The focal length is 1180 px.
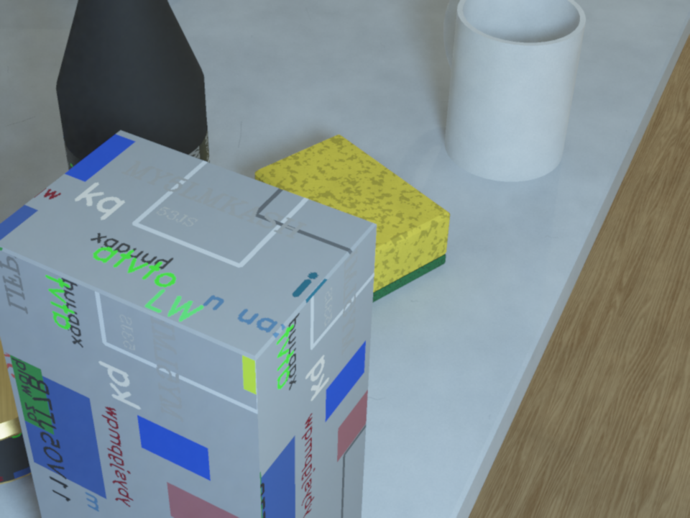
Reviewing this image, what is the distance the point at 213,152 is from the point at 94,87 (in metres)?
0.23

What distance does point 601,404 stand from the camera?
5.382 ft

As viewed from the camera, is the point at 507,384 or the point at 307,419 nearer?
the point at 307,419

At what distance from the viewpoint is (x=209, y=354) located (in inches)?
12.71

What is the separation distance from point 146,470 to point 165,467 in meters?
0.01

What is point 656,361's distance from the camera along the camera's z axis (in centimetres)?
170.8

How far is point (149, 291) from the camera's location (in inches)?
13.09

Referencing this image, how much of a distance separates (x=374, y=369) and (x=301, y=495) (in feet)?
0.57

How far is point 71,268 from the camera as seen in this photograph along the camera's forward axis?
339 millimetres

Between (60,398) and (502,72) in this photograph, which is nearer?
(60,398)

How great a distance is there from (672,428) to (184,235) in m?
1.37

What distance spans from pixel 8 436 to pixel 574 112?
0.41 m

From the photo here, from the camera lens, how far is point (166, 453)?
36.4 centimetres

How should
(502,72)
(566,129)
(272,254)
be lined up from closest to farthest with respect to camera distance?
(272,254)
(502,72)
(566,129)

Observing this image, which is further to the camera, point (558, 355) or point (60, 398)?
point (558, 355)

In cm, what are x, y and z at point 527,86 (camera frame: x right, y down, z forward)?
(9.7, -9.2, 62.7)

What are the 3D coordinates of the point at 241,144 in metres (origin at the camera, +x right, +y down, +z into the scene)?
(-0.061, -0.067, 0.690)

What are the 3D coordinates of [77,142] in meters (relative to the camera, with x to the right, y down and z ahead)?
(-0.107, -0.047, 0.473)

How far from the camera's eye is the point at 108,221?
0.36 meters

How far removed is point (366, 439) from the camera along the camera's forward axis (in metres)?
0.52

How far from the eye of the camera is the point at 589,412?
162.9cm

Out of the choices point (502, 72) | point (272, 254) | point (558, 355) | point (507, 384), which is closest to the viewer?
point (272, 254)

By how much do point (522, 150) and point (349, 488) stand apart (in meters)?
0.29
